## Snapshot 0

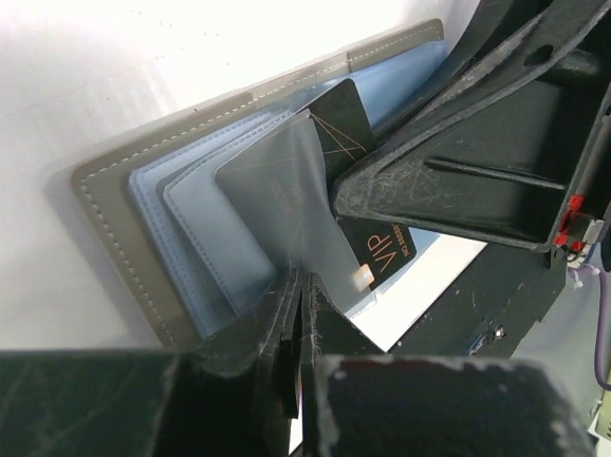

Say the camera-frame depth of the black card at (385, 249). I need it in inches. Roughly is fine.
6in
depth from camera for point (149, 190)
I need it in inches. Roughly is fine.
4in
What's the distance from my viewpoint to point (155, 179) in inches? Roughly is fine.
4in
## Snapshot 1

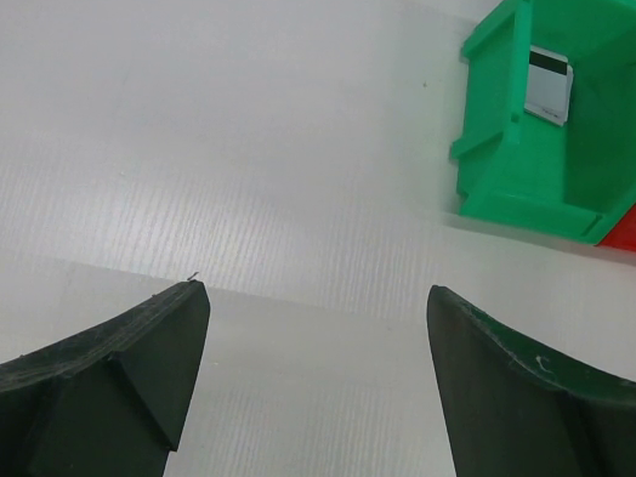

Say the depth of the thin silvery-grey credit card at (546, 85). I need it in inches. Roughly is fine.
15in
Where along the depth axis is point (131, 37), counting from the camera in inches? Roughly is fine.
13in
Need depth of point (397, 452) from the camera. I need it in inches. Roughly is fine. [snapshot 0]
1in
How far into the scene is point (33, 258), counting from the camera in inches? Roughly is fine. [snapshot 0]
4in
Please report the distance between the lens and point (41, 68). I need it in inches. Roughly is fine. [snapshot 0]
4in
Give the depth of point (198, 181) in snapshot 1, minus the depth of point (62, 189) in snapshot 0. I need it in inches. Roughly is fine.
9in
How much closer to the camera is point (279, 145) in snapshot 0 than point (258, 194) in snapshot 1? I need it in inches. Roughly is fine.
8in
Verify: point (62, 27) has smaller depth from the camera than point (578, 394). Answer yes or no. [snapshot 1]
no
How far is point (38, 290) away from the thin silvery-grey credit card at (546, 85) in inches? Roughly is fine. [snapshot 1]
16in
